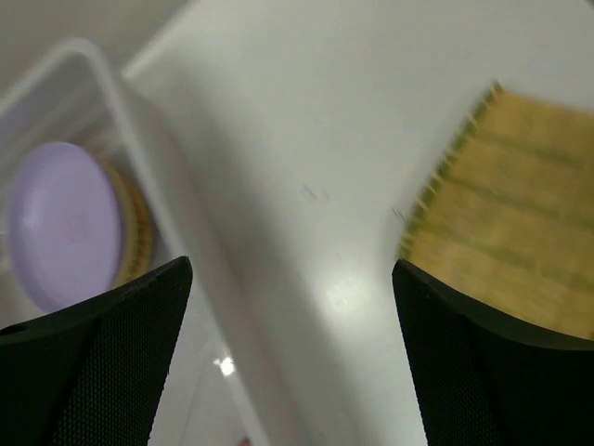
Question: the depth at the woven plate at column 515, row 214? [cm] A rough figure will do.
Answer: It's 31 cm away.

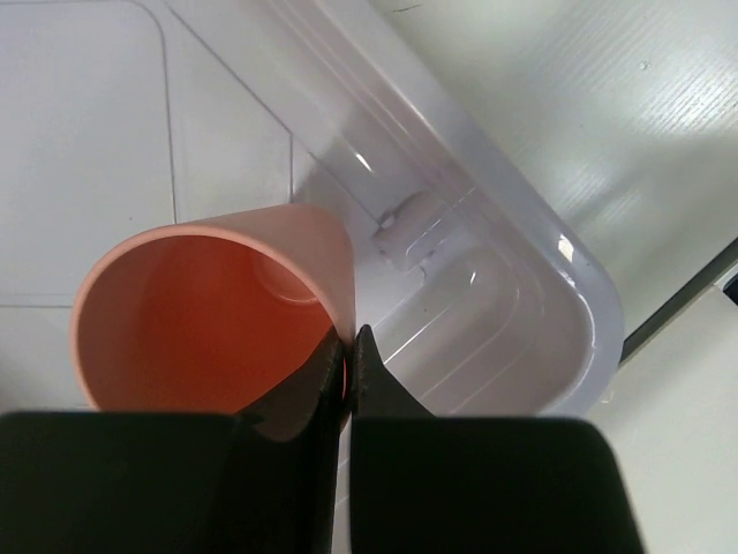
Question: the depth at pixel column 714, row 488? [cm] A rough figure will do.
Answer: It's 32 cm away.

